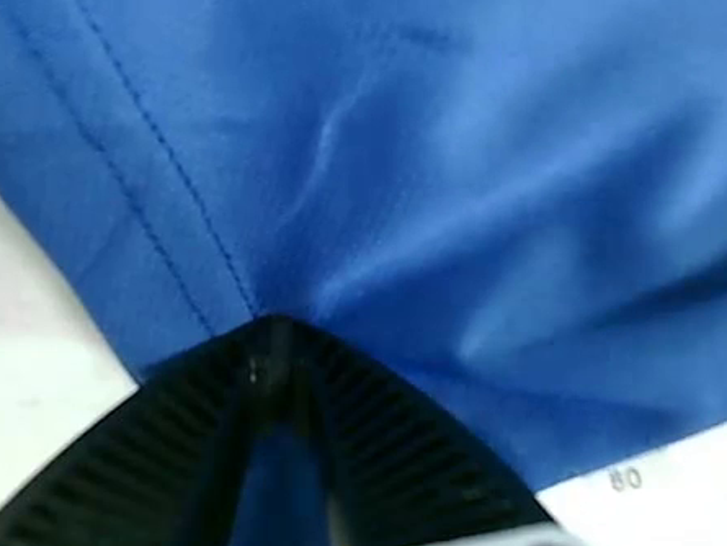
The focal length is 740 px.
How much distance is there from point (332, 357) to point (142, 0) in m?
0.06

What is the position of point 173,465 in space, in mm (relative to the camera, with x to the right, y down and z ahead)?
(-22, 23, 87)

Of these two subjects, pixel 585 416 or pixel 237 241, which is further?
pixel 585 416

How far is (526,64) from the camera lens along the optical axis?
9.8cm

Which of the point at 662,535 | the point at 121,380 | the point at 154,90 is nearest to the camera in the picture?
the point at 154,90

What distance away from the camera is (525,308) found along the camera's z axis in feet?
0.39

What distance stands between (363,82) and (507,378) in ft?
0.19

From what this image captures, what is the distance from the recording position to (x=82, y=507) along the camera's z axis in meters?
0.08

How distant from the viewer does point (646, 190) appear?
111mm

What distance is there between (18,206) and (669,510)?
5.23 inches

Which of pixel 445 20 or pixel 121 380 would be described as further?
pixel 121 380

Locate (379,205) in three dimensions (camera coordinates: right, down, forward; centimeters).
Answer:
(0.2, -0.9, 10.2)

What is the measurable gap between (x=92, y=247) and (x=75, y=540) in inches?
1.54

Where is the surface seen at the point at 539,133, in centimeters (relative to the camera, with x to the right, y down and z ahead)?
(2.5, -2.0, 10.4)

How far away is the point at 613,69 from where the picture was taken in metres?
0.10

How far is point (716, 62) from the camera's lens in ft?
0.34

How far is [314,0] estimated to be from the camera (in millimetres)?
92

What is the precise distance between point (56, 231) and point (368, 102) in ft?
0.15

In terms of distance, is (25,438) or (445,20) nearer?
(445,20)

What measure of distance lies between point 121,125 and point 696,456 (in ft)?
0.39

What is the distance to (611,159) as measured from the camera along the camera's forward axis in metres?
0.11

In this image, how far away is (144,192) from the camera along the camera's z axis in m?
0.10

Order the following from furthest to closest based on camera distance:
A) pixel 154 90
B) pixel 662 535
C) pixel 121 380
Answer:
pixel 662 535 → pixel 121 380 → pixel 154 90
